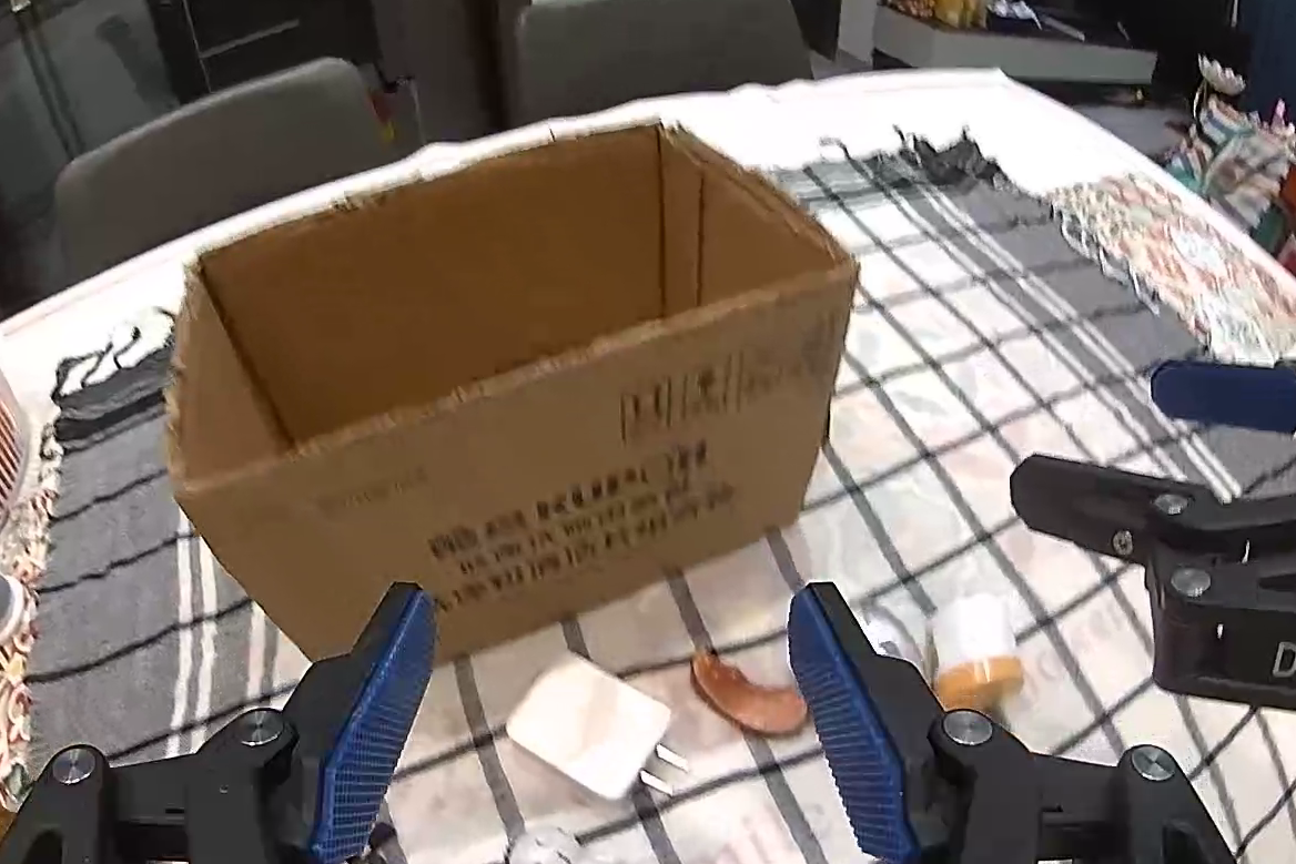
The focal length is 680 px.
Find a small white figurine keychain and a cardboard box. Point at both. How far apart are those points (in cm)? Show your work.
Small white figurine keychain: at (548, 861), depth ≈ 20.7 cm
Cardboard box: at (542, 380), depth ≈ 18.7 cm
Offset across the image ≈ 16.8 cm
Depth offset = 20.7 - 18.7 = 2.0 cm
Straight-line distance = sqrt(offset across the image^2 + depth offset^2) = sqrt(16.8^2 + 2.0^2) = 16.9 cm
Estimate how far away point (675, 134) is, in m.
0.300
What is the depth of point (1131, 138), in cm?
228.1
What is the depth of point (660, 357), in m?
0.200
